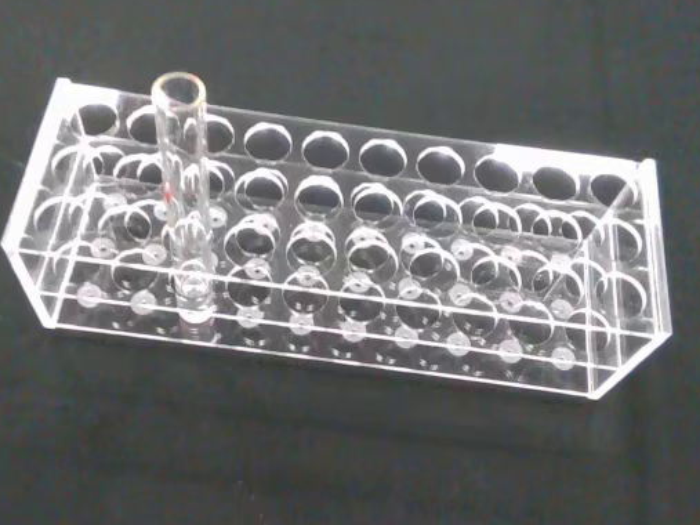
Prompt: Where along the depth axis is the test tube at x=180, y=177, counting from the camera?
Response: ~28.5cm

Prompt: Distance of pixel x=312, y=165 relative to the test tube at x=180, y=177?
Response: ~9.0cm

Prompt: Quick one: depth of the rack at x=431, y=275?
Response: ~37.7cm

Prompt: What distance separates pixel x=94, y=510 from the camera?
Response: ~33.6cm

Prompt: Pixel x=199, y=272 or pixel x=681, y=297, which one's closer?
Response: pixel x=199, y=272

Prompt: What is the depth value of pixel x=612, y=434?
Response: ~37.6cm

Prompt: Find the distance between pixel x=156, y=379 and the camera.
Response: ~36.4cm

